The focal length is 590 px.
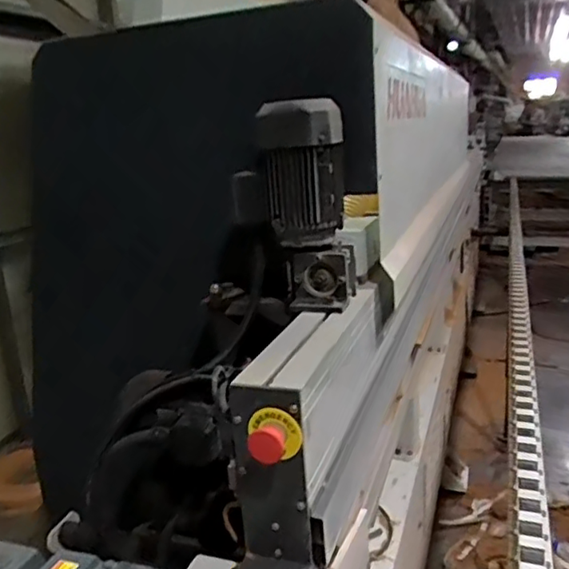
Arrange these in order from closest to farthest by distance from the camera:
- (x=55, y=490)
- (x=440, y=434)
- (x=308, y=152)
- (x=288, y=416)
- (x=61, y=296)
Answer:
(x=288, y=416)
(x=308, y=152)
(x=61, y=296)
(x=55, y=490)
(x=440, y=434)

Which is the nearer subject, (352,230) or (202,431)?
(202,431)

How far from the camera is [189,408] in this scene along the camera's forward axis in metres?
0.864

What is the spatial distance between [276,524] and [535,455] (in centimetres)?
48.8

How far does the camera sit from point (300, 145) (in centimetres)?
82.9

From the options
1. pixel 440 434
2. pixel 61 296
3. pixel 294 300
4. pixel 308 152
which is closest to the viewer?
pixel 308 152

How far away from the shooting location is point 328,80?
0.967 m

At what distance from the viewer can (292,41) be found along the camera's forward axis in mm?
965

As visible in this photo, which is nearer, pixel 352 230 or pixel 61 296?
pixel 352 230

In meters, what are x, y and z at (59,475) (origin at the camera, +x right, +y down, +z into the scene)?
(-0.549, 0.468, 1.447)

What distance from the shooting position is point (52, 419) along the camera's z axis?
1.424 meters

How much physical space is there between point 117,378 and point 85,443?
21.1 centimetres

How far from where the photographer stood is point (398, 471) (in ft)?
4.613

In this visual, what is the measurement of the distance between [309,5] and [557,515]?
2109 mm

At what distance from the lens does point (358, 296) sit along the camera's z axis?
920 mm

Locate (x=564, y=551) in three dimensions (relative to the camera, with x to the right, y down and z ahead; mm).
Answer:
(949, 903, 2007)

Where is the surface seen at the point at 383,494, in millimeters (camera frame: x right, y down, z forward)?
(227, 478, 1351)

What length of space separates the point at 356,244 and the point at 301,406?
17.14 inches

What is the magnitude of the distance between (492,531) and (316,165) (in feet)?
6.063

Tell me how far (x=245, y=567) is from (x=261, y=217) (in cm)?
47.6

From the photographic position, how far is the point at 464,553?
2179 mm

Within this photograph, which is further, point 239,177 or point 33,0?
point 33,0

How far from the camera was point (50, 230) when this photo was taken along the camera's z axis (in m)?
1.243
